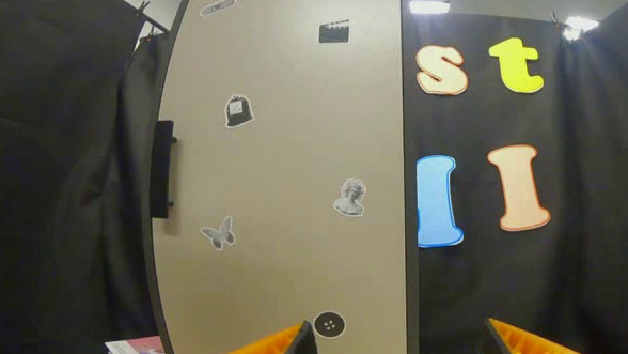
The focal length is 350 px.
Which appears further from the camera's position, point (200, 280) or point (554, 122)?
point (554, 122)

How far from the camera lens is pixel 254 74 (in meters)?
0.473

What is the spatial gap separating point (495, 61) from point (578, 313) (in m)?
1.029

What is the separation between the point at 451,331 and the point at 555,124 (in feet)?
2.875

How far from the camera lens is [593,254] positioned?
660 millimetres

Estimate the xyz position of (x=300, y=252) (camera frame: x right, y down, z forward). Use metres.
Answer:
(-0.020, 0.110, 0.433)

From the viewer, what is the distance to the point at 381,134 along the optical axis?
0.428m

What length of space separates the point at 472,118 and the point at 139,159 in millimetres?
1275

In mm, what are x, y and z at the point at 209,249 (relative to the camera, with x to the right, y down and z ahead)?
(-150, 113, 456)

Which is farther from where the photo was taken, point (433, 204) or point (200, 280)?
point (433, 204)

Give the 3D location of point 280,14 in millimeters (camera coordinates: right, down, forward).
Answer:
(-66, -282, 478)

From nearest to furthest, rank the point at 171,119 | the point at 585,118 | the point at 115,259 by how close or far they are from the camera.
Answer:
the point at 171,119 → the point at 585,118 → the point at 115,259

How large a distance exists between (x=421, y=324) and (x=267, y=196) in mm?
855

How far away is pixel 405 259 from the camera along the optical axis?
0.408m

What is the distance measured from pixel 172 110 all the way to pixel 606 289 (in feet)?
3.416

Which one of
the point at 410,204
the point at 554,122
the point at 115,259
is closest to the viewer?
the point at 410,204

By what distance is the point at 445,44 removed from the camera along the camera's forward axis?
3.739 feet

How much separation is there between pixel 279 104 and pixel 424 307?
0.901m

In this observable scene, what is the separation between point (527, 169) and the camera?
37.22 inches

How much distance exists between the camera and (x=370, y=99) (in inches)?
17.14

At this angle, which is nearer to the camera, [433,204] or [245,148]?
[245,148]

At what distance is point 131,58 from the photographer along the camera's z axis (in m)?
1.367

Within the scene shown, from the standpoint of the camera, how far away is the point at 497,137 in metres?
1.030
